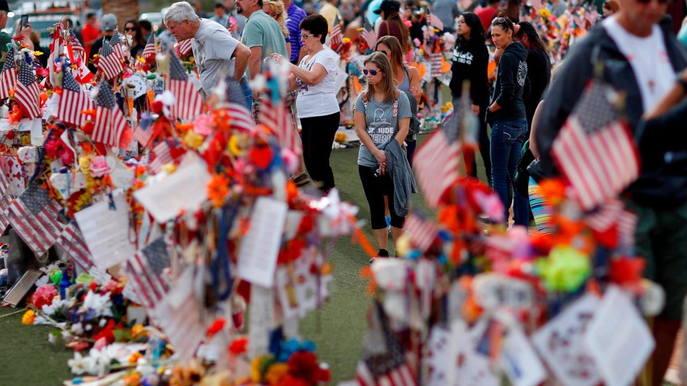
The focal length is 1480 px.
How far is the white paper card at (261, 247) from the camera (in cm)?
613.7
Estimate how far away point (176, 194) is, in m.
6.719
